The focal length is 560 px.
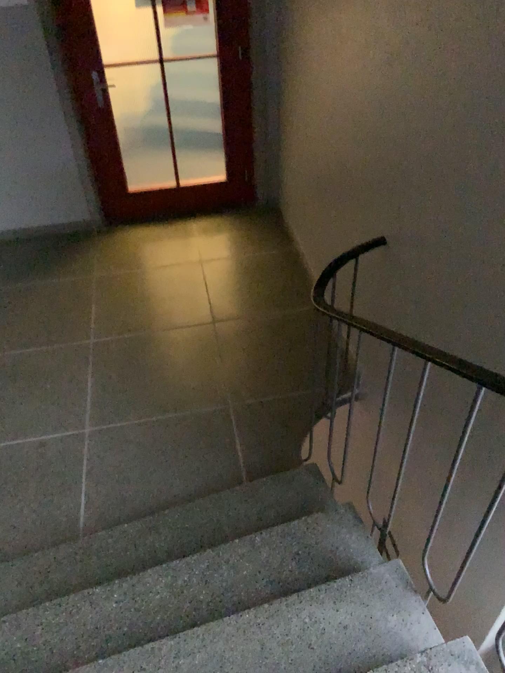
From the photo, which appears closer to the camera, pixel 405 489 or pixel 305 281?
pixel 405 489

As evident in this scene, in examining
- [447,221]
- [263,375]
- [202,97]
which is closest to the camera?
[447,221]

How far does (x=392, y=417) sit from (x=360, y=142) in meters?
1.19

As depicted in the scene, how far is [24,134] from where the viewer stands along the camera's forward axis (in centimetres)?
375

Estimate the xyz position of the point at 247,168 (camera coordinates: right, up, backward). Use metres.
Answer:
(-0.03, 1.22, -4.25)

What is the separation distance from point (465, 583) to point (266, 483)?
0.84 metres

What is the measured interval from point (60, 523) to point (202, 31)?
10.1 ft

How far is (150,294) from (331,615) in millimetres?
2422

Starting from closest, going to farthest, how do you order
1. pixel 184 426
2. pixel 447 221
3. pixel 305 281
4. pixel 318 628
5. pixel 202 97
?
pixel 318 628 → pixel 447 221 → pixel 184 426 → pixel 305 281 → pixel 202 97

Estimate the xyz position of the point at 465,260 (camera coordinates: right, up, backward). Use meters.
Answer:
(0.66, 0.21, -1.74)

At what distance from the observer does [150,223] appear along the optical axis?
14.1 ft

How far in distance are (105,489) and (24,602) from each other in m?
0.60

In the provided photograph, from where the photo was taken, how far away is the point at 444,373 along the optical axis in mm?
1906

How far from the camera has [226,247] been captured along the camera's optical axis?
4008 millimetres

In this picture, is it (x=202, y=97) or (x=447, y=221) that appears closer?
(x=447, y=221)

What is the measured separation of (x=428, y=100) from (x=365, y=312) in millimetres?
1013

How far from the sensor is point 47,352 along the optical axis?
10.6 feet

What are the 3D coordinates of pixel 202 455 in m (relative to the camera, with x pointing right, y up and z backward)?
(-0.23, -0.60, -2.67)

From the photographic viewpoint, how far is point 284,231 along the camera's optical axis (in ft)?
13.4

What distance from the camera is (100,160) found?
400 cm

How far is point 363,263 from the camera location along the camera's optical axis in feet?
8.25

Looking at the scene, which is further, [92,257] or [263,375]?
[92,257]

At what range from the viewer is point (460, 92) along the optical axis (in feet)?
5.25
